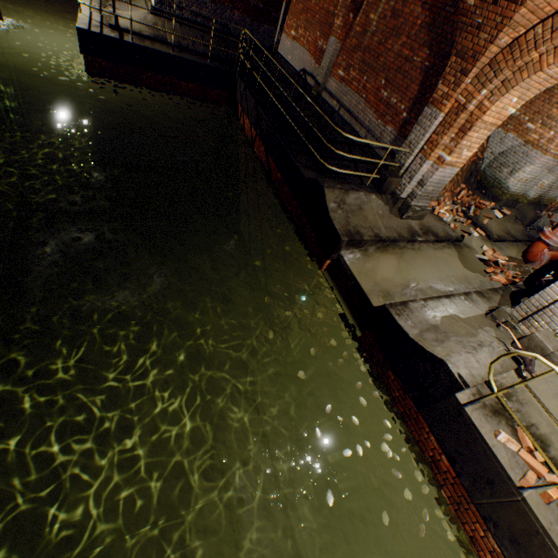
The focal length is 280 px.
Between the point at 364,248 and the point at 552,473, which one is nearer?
the point at 552,473

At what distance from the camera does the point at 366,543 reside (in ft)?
19.4

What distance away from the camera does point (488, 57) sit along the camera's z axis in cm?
515

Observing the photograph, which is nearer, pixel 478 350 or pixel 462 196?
pixel 478 350

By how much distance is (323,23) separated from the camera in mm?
9500

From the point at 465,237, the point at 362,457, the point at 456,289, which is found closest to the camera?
the point at 362,457

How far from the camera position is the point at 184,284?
10008 millimetres

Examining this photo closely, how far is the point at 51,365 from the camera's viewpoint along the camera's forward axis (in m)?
7.23

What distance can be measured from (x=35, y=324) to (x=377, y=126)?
35.6ft

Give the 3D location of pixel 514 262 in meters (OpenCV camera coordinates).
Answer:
(6.87, -0.47, 8.12)

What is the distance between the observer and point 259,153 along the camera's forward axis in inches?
371

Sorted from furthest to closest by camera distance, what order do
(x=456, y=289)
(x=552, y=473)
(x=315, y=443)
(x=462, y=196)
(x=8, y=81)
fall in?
(x=8, y=81) > (x=462, y=196) > (x=315, y=443) > (x=456, y=289) > (x=552, y=473)

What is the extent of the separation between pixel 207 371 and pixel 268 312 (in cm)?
263

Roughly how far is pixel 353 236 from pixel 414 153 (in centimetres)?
271

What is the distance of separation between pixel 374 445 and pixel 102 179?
43.0ft

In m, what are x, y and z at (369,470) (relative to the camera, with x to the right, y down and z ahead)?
(1.85, 3.91, 5.71)

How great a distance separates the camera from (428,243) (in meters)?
7.30

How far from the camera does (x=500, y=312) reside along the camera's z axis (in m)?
5.38

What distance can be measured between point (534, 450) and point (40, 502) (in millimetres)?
8820

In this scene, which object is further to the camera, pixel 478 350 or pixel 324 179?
pixel 324 179

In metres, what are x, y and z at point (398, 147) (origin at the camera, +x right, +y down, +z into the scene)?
(2.80, -3.08, 6.56)

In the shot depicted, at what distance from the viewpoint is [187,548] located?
5.89 m

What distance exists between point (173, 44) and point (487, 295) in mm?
12192
